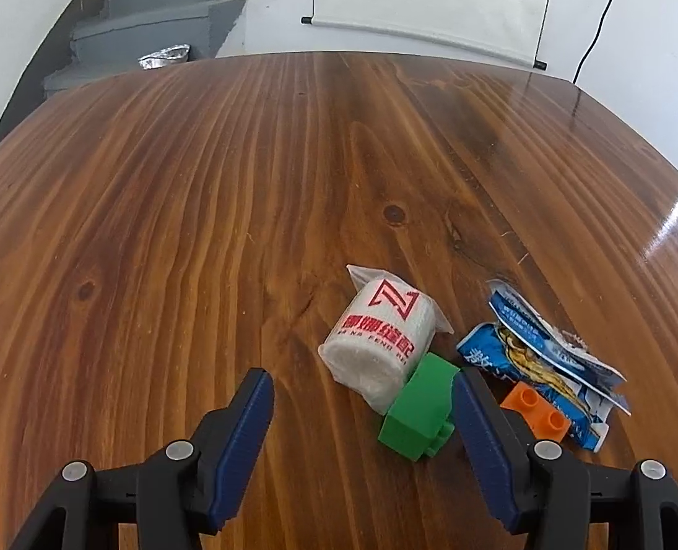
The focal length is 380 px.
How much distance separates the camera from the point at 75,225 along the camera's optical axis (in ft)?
0.77

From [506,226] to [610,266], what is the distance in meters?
0.09

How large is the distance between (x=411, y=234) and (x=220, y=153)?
176 mm

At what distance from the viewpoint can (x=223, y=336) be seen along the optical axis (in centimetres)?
18.0

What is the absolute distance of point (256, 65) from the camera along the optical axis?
47.7 cm

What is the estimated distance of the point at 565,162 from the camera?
323mm

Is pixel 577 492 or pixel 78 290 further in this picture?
pixel 78 290

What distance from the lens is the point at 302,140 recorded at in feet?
1.03

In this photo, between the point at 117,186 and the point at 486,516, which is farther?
the point at 117,186

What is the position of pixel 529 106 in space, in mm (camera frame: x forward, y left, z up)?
(425, -250, 227)

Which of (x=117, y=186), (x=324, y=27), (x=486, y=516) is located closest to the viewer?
(x=486, y=516)

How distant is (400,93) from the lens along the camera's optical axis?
407 mm

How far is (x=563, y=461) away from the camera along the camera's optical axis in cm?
6.5

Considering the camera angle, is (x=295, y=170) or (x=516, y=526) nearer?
(x=516, y=526)

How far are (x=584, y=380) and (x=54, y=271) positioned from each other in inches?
12.29

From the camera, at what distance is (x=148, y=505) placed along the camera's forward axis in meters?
0.06

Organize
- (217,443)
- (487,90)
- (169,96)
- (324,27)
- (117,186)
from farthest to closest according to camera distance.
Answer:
(324,27) → (487,90) → (169,96) → (117,186) → (217,443)

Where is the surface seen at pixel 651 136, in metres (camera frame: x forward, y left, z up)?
(0.840, -0.976, 0.445)

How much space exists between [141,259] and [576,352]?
0.24 meters

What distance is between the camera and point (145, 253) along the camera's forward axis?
0.22 meters

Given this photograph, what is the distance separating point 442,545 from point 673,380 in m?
0.17

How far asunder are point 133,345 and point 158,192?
13.6 centimetres

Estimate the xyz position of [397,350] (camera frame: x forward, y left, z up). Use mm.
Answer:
(138, -22, -28)
